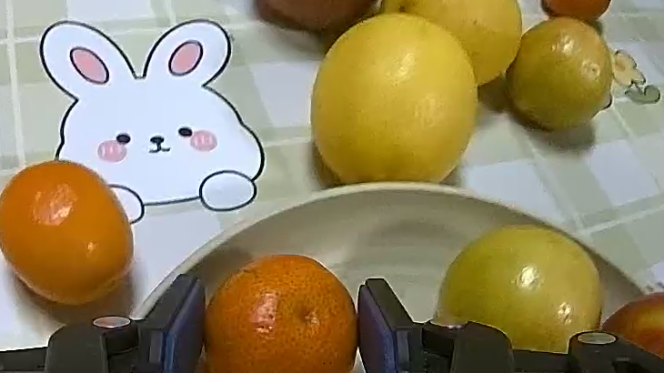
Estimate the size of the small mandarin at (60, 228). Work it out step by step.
Actual size ≈ 3.9 cm
Edges: (25, 167), (99, 297)
Size in pixels = sqrt((99 - 25)^2 + (297 - 167)^2) = 150 px
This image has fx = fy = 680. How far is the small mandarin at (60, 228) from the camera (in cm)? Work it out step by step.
Distance = focal length * actual size / size in pixels = 680 * 3.9 / 150 = 17.7 cm
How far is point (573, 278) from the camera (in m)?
0.17
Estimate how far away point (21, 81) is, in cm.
22.8
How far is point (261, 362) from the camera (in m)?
0.14
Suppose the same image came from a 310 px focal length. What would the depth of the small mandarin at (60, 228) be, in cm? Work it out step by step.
Distance = focal length * actual size / size in pixels = 310 * 3.9 / 150 = 8.1 cm
